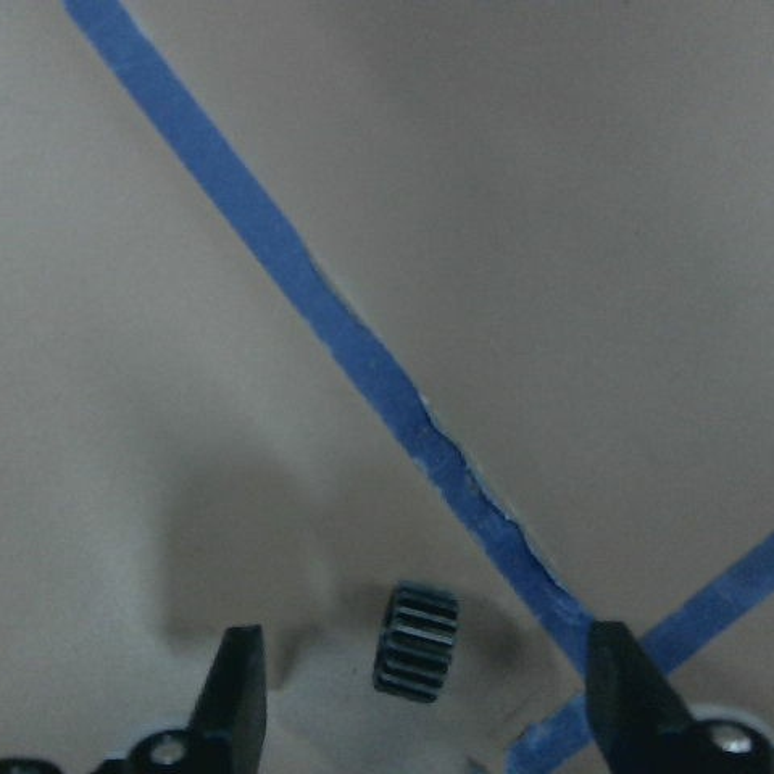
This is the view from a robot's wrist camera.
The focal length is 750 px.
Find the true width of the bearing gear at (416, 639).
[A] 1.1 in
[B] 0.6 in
B
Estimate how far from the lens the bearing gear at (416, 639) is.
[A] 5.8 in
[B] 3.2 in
A
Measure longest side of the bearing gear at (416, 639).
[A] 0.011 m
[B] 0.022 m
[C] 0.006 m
B
